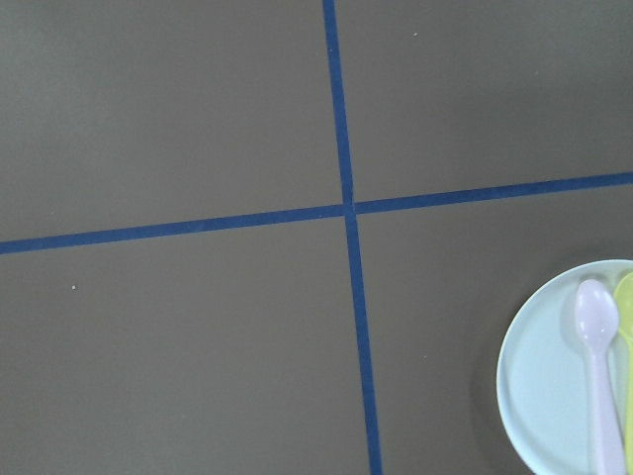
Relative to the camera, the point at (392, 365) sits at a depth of 14.7 in.
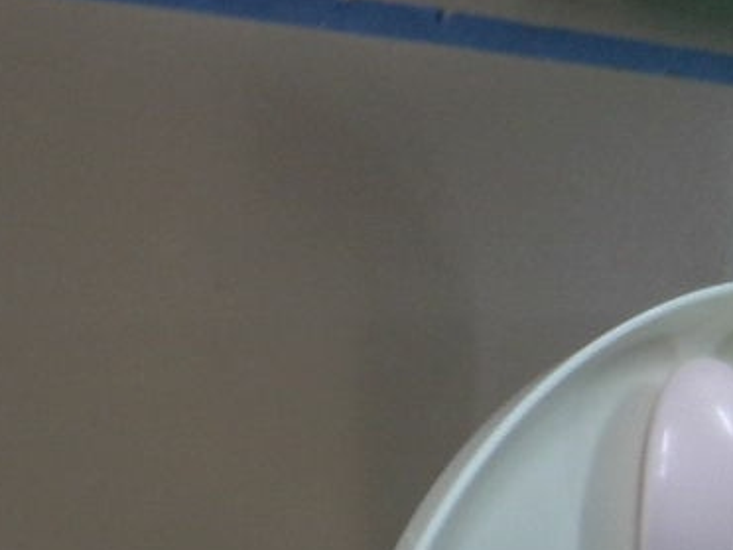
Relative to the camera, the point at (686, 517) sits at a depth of 7.6 in.
